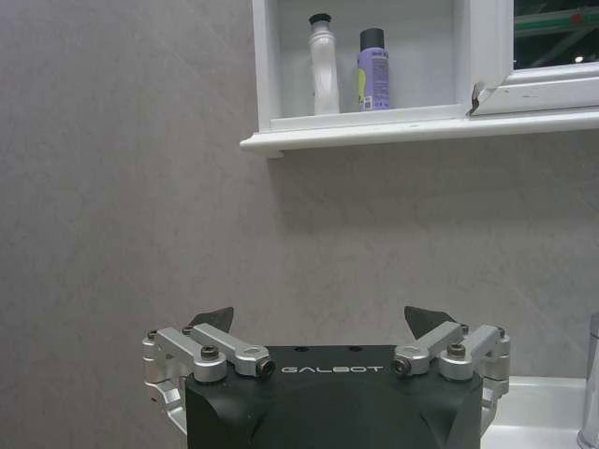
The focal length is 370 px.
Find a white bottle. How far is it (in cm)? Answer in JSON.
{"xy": [322, 65], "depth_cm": 49.9}
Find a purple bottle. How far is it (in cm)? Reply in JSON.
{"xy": [372, 68], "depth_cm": 49.2}
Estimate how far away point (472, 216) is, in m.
0.547
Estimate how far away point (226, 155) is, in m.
0.603
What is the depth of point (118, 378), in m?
0.678
